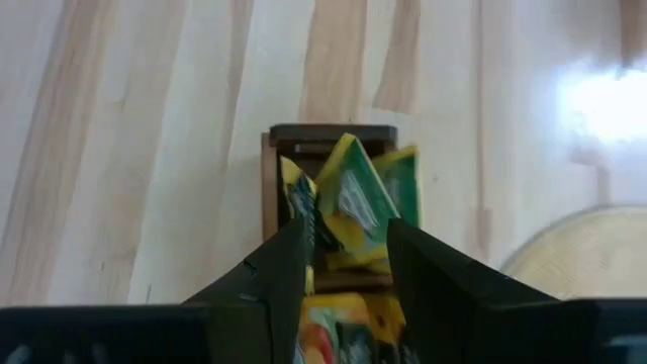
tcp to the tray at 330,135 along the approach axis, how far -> Around 75 millimetres to go.
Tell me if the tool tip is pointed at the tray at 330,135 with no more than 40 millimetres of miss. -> Yes.
